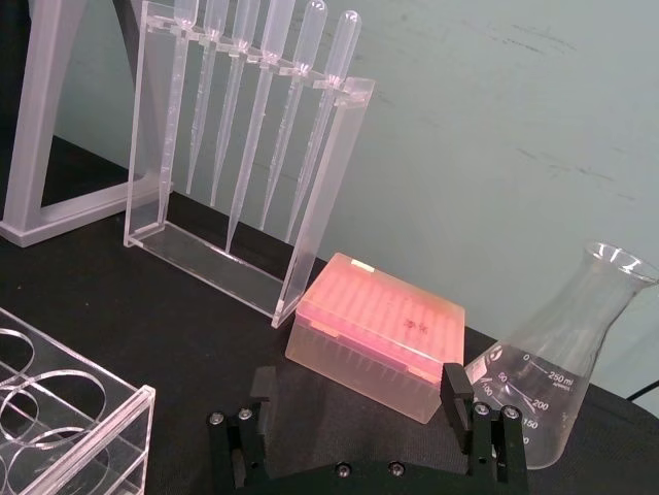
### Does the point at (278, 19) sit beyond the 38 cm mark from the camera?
no

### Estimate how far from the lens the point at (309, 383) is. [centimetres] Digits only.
28.0

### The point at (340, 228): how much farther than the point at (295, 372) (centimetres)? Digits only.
43.8

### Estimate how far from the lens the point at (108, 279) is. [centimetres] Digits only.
30.7

